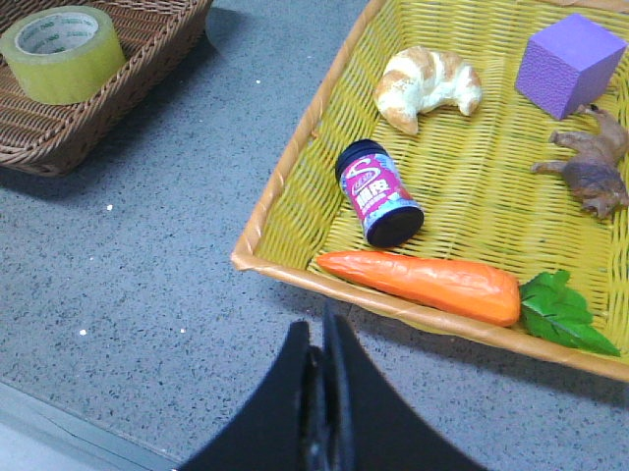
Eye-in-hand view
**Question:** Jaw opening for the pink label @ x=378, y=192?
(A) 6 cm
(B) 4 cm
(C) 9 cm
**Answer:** (B)

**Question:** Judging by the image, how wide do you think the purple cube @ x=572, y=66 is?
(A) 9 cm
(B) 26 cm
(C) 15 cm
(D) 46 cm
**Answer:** (A)

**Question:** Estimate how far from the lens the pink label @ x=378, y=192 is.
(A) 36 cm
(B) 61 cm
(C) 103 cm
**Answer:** (A)

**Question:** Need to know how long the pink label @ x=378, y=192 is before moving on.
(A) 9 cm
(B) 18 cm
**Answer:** (A)

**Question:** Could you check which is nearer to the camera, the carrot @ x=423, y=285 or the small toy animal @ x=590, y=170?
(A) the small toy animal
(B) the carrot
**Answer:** (B)

